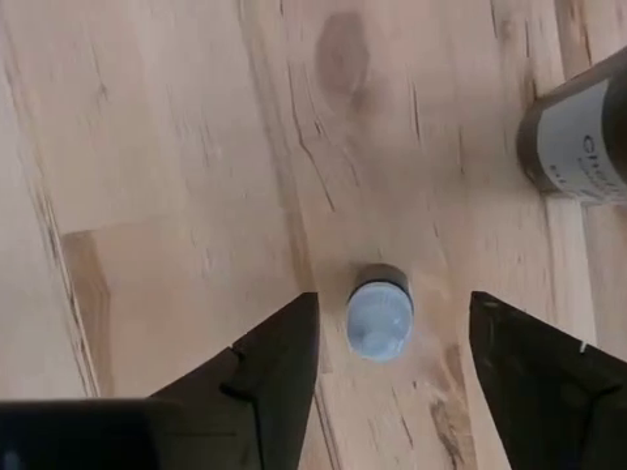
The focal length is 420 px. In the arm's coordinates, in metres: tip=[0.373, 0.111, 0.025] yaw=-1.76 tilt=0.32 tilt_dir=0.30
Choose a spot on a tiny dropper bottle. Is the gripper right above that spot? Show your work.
Tiny dropper bottle: pixel (379, 321)
Spot straight below the gripper: (399, 306)
Gap right in the image ≈ -0.004 m
Gap up in the image ≈ -0.002 m
Image right, in the arm's axes = (cos(yaw), sin(yaw)) = (cos(-1.76), sin(-1.76)) = (-0.188, -0.982)
Image up, in the arm's axes = (-sin(yaw), cos(yaw)) = (0.982, -0.188)
Move = gap right * image right + gap up * image up = -0.004 * (-0.188, -0.982) + (-0.002) * (0.982, -0.188) = (-0.001, 0.004) m
New position = tip + move = (0.373, 0.111) + (-0.001, 0.004) = (0.372, 0.115) m
Length of the move = sqrt((-0.001)^2 + 0.004^2) = 0.004 m
Lined up (within 0.02 m)? 0.004 < 0.02, so yes
